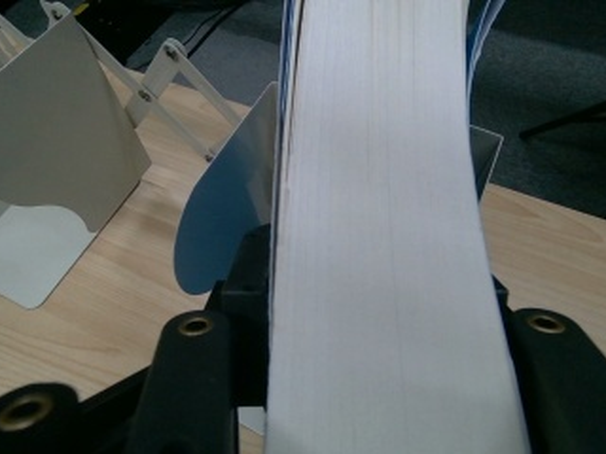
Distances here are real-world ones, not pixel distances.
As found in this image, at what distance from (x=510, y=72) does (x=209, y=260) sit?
139.4 cm

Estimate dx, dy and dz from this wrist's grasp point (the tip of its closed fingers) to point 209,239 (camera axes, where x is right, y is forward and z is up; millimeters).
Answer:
(-58, 96, 0)

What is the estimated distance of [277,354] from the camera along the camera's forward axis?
0.07 meters

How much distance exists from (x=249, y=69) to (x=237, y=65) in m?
0.04

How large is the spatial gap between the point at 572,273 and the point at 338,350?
1.044 feet

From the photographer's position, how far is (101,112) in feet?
0.90

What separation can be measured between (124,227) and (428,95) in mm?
312

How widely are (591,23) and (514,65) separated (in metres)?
0.38

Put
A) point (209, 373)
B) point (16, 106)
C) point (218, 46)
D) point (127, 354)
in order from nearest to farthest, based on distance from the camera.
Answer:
point (209, 373)
point (16, 106)
point (127, 354)
point (218, 46)

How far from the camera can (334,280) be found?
69mm

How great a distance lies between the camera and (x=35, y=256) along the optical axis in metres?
0.33

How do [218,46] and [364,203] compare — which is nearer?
[364,203]

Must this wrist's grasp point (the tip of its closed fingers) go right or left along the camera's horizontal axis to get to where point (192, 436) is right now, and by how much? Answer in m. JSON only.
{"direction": "left", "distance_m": 0.024}

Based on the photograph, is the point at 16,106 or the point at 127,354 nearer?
the point at 16,106

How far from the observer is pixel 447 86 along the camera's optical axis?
0.08 meters

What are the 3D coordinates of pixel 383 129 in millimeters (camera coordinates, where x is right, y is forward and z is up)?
(16, 80, 19)

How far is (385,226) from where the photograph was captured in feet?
0.24

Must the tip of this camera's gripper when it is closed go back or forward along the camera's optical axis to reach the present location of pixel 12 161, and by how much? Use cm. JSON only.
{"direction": "forward", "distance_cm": 11.4}

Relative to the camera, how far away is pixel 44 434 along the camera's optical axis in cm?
5.4

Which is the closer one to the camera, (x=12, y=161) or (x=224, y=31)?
(x=12, y=161)

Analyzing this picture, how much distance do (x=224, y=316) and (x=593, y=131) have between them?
142.8 centimetres

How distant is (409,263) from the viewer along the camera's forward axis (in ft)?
0.23

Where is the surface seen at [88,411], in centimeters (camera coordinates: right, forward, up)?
(-3.3, 6.3, -2.8)

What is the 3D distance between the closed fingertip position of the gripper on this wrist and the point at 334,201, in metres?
0.04

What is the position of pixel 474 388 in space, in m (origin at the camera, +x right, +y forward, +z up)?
(0.026, 0.062, -0.025)

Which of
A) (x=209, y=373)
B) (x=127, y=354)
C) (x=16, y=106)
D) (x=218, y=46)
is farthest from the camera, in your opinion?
(x=218, y=46)

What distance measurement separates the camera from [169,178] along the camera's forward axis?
363mm
